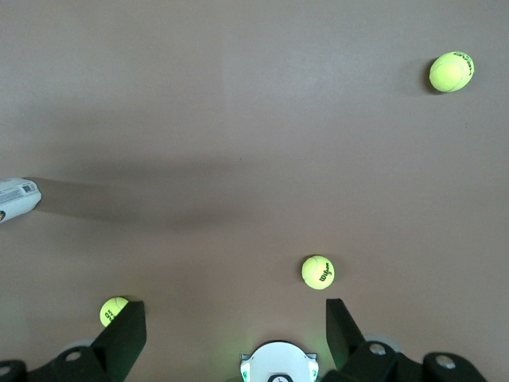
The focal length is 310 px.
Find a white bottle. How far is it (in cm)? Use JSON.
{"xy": [20, 195], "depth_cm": 59.4}
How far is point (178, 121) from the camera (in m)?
0.614
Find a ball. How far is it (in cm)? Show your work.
Position in the image: (451, 72)
Edge pixels: (451, 52), (451, 91)
Span in pixels = 91 − 52 = 39 px
Physical span ≈ 6.5 cm
Distance = focal length × physical span / span in pixels = 310 × 6.5 / 39 = 51.7 cm
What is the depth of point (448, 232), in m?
0.659
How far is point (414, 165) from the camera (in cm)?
62.3
